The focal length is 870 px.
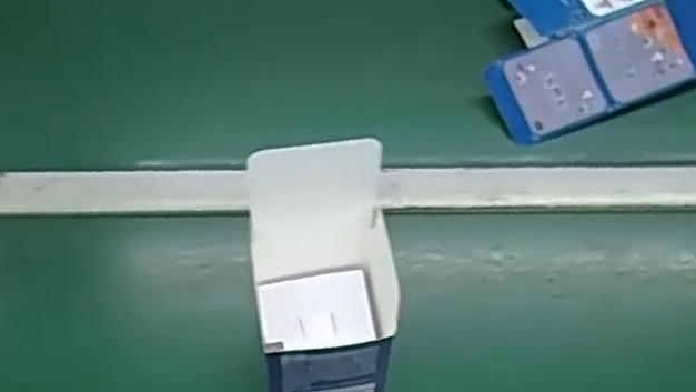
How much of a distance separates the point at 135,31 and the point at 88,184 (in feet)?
0.747

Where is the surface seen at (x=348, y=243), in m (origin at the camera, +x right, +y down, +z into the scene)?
(0.000, 0.031, 0.561)

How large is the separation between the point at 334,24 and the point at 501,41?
0.157 meters

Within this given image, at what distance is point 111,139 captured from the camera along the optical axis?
0.873 m

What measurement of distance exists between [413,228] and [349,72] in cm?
21.2

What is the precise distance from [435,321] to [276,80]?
323mm

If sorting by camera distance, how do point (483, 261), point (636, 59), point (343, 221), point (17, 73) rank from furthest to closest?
point (17, 73) > point (636, 59) > point (483, 261) > point (343, 221)

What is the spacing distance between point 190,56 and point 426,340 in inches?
15.25

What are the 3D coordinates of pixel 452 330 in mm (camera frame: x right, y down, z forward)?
(79, 102, 658)

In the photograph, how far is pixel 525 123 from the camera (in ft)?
2.425

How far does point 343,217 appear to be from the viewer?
554 millimetres

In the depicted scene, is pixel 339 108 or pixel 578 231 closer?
pixel 578 231

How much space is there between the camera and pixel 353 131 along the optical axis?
86.0 centimetres

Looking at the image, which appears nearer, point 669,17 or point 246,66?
point 669,17

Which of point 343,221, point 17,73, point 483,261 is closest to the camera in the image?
point 343,221

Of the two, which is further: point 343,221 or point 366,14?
point 366,14

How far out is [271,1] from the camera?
84.8cm

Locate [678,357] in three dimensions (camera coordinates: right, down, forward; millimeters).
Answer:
(258, 126, 679)

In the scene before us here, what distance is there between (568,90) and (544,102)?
24mm

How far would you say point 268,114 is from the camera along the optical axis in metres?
0.874

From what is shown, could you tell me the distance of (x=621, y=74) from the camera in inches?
29.81

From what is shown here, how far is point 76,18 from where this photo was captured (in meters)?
0.847

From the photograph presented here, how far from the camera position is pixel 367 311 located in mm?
593
